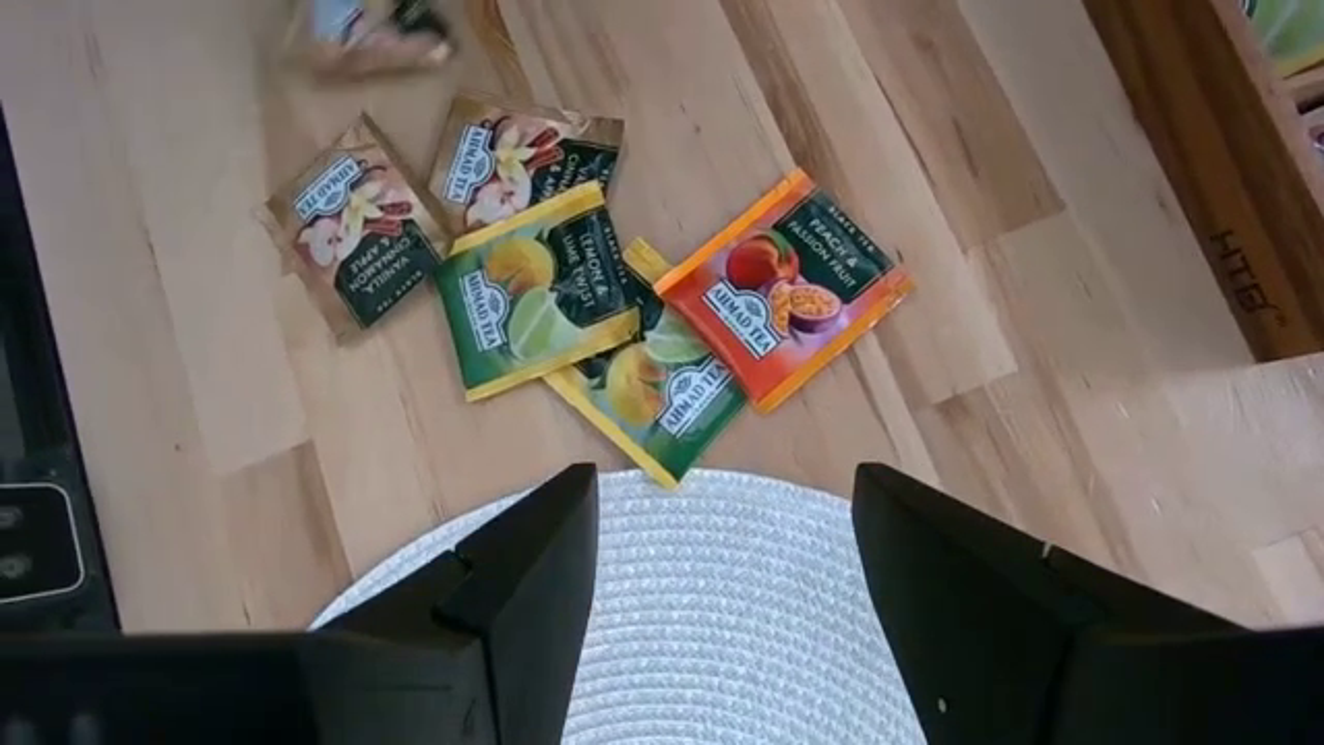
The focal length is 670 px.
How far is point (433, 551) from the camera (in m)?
0.252
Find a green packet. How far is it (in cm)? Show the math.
Position in the image: (654, 392)
Edges: (597, 427), (687, 325)
Apparent span = √((687 − 597)² + (427 − 325)²) = 136 px
True span ≈ 5.1 cm
Depth = focal length × true span ÷ apparent span = 670 × 5.1 ÷ 136 = 25.1 cm
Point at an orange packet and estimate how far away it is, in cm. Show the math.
Position in the image: (789, 286)
Edges: (712, 348), (855, 226)
Apparent span = √((855 − 712)² + (348 − 226)²) = 188 px
True span ≈ 7.3 cm
Depth = focal length × true span ÷ apparent span = 670 × 7.3 ÷ 188 = 26.0 cm
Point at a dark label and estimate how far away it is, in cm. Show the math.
Position in the image: (394, 261)
Edges: (345, 299), (423, 232)
Apparent span = √((423 − 345)² + (299 − 232)²) = 103 px
True span ≈ 4.2 cm
Depth = focal length × true span ÷ apparent span = 670 × 4.2 ÷ 103 = 27.3 cm
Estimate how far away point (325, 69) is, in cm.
29.0
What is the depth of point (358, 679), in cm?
3.8
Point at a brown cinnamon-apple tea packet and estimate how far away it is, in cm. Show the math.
Position in the image: (352, 224)
Edges: (301, 272), (414, 182)
Apparent span = √((414 − 301)² + (272 − 182)²) = 144 px
True span ≈ 6.0 cm
Depth = focal length × true span ÷ apparent span = 670 × 6.0 ÷ 144 = 27.9 cm
